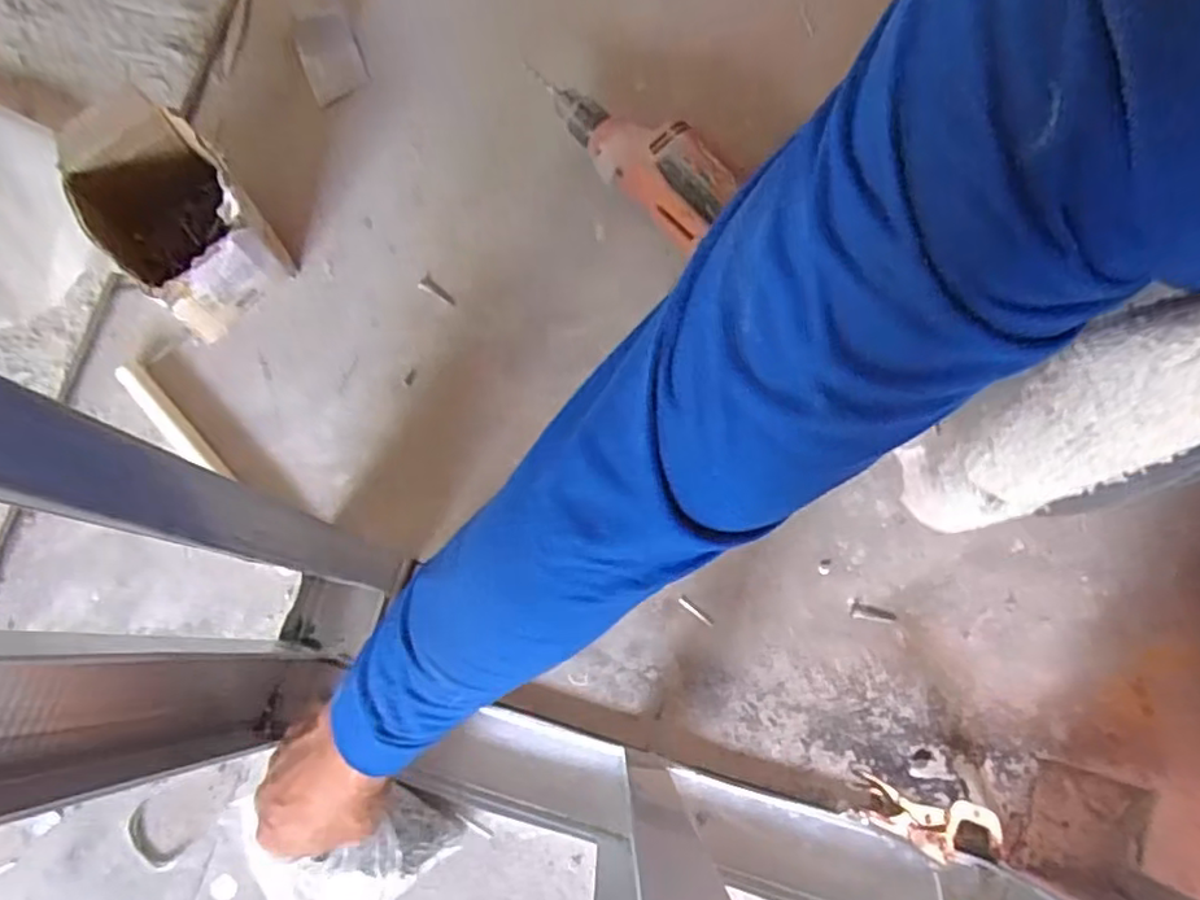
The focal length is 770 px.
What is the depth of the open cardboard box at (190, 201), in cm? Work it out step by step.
Opposite edges: (78, 115), (255, 302)
Actual size ≈ 21.3 cm
Size in pixels = √((255 − 78)² + (302 − 115)²) = 257 px
Depth = focal length × actual size / size in pixels = 770 × 21.3 / 257 = 63.8 cm
